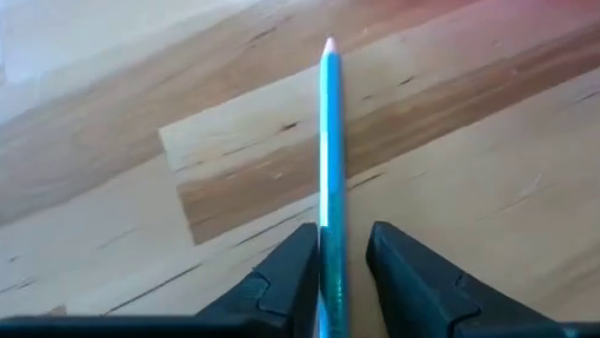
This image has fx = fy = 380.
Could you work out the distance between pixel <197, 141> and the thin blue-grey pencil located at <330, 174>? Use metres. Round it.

The distance is about 0.04 m.

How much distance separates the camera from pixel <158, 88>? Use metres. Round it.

Approximately 0.11 m.

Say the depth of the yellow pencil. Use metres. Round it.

I can't answer that: there isn't a yellow pencil in the photo.

